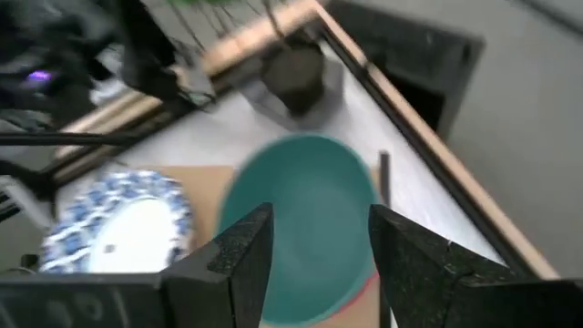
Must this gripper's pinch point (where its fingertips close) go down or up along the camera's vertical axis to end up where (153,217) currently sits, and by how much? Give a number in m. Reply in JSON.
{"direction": "down", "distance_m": 0.052}

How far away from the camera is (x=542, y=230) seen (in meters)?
1.038

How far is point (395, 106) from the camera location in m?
0.576

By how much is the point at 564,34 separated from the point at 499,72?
332mm

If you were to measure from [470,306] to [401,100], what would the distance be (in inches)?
22.79

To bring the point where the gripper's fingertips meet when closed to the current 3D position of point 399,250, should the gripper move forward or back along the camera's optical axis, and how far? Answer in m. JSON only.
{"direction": "back", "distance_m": 0.030}

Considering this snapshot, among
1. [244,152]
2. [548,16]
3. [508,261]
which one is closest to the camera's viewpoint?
[508,261]

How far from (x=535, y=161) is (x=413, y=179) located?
0.966 metres

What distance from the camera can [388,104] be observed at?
58.5 centimetres

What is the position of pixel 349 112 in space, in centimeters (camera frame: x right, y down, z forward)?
(12.0, -11.0, 61.4)

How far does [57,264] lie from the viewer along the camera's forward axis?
0.350 m

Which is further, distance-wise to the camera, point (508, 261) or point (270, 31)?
point (270, 31)

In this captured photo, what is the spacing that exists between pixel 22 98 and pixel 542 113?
161.1 cm

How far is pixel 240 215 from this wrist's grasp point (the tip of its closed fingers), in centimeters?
19.1

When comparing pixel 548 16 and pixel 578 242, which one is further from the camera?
pixel 548 16

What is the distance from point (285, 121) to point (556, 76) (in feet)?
4.419

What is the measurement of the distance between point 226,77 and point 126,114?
0.846 ft

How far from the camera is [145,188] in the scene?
39.4 cm

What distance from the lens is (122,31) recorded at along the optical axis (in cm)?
41.7

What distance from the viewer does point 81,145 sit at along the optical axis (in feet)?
2.032

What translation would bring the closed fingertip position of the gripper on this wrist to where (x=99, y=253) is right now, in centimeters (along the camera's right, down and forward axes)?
(-26.2, 9.7, 27.3)

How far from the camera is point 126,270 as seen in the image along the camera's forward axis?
0.373 m

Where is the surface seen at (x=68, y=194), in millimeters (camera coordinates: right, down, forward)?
(-534, 70, 697)

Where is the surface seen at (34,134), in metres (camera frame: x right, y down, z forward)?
(-0.494, -0.059, 0.558)

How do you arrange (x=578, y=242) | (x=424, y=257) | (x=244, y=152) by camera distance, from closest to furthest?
(x=424, y=257) < (x=244, y=152) < (x=578, y=242)

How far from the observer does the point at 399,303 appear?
81mm
